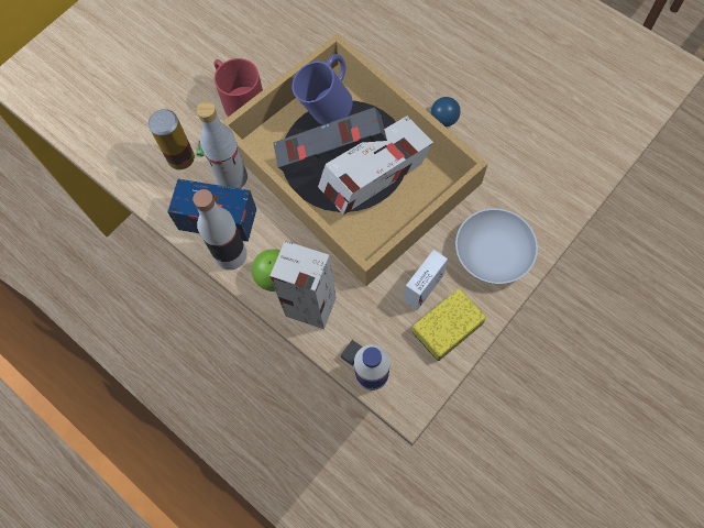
How much distance separates the camera from the mug seen at <237, 83>? -> 142 centimeters.
Compared with the surface at <121, 17>, is the surface at <171, 141> closer to the camera? -> Yes.
From where the camera sits, does the surface at <111, 200> lie nearer than the surface at <323, 288>? -> No.
